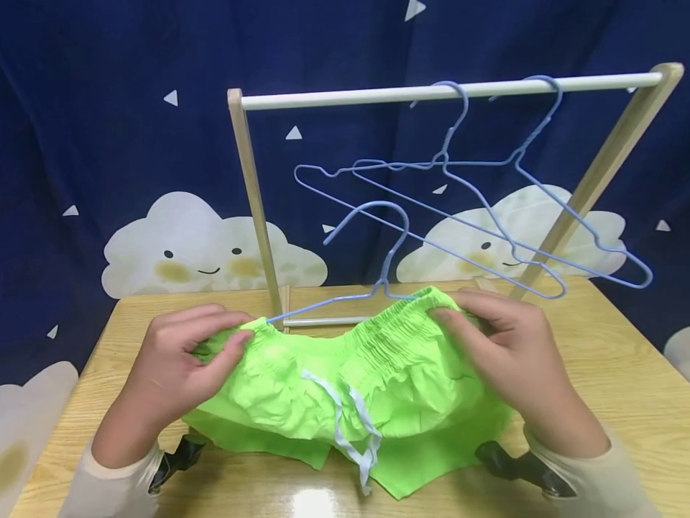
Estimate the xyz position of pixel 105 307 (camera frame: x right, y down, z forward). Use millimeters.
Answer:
(-483, 108, 635)

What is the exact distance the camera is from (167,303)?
669 millimetres

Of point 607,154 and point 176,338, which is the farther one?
point 607,154

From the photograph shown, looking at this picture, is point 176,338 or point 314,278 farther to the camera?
point 314,278

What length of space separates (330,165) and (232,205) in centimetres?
18.2

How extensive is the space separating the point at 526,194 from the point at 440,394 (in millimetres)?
438

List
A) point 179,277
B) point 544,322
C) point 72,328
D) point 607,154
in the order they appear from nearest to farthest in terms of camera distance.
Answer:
point 544,322 < point 607,154 < point 72,328 < point 179,277

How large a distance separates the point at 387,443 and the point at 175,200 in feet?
1.745

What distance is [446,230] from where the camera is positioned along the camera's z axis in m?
0.650

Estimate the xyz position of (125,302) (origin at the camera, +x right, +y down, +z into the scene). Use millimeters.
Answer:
(-467, 103, 676)

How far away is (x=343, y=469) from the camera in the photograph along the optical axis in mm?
485

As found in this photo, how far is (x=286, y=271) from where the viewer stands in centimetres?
69.2

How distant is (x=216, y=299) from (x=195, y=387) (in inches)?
17.01

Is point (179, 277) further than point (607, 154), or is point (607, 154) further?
point (179, 277)

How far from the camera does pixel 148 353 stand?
0.268 metres

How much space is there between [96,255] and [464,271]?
0.701m

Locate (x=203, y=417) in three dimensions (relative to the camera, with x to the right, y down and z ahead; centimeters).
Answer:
(-19.7, 24.7, 45.9)

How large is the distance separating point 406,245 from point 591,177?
0.288 meters

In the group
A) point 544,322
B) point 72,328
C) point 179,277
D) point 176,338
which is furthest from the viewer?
point 179,277

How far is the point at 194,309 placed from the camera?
314mm

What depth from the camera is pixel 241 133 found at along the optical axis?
34.4 cm

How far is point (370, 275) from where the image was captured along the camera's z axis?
701 millimetres

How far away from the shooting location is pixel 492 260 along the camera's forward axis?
0.716m
